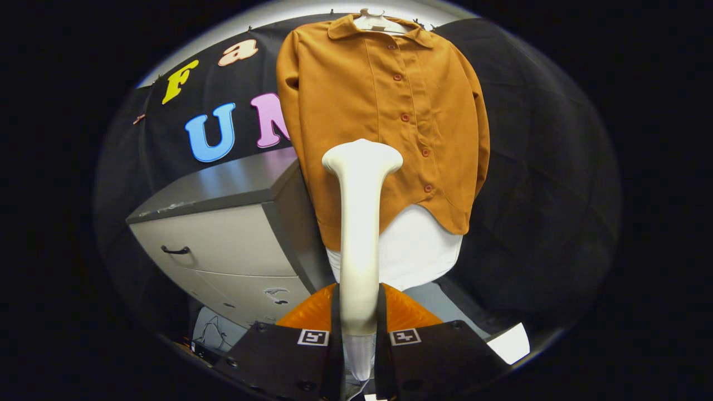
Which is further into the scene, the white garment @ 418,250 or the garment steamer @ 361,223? the white garment
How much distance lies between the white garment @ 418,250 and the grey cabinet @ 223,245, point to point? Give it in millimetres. 407 millimetres
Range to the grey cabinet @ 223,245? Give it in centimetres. 23.0 centimetres
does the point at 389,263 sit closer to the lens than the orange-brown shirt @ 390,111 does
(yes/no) no
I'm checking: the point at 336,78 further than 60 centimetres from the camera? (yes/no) no
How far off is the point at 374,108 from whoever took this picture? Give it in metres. 0.282 metres
